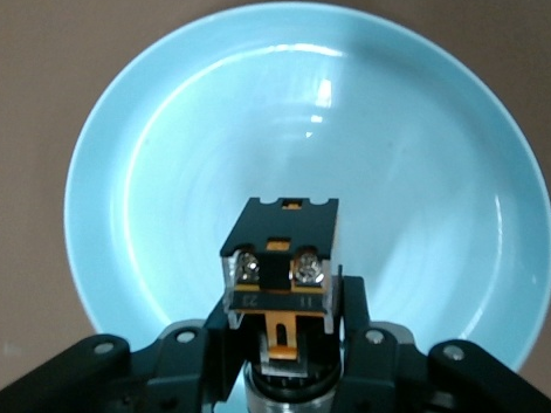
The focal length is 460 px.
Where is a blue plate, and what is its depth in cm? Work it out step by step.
Location: (269, 101)
Endpoints: (70, 167), (546, 192)
Size in pixels = √((546 − 70)² + (192 − 167)²) = 477 px
True size ≈ 17.6 cm
Distance from the camera = focal length × true size ÷ size in pixels = 460 × 17.6 ÷ 477 = 17.0 cm
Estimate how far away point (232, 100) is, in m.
0.170
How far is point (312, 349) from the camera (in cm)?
12.0
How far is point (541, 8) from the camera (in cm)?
15.7
